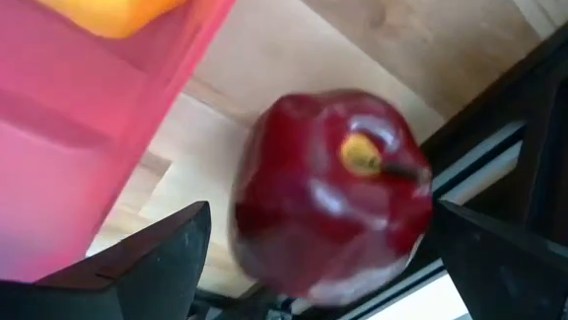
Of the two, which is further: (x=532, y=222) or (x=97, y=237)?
(x=97, y=237)

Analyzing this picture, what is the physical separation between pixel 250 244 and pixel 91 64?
3.19 inches

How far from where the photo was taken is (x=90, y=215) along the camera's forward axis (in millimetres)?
161

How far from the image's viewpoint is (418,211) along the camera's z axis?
0.314 ft

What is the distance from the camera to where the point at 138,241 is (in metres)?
0.077

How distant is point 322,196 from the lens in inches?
3.50

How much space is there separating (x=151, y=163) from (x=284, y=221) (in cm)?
8.0

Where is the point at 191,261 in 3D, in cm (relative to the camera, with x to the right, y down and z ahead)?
(-2.6, 2.9, 9.2)

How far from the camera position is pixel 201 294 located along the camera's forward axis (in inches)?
8.58

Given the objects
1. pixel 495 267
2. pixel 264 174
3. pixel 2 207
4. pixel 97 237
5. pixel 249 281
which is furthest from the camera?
pixel 249 281

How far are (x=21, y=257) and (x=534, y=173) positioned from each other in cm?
23.5

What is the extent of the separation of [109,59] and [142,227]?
95 mm

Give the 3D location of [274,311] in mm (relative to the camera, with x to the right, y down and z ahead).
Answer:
(-6, 97, 206)

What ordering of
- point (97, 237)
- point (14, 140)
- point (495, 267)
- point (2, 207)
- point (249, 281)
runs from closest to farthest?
point (495, 267) → point (14, 140) → point (2, 207) → point (97, 237) → point (249, 281)

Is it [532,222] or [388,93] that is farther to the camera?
[388,93]

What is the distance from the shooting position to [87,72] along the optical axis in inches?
4.41

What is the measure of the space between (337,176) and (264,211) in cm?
2.5

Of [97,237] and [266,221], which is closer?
[266,221]

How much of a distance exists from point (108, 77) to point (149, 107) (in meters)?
0.017

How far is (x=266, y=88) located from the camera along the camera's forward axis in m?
0.124

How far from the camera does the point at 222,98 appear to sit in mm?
126

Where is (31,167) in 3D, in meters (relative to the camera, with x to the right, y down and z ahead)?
(-0.105, 0.003, 0.137)

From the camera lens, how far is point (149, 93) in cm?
12.0
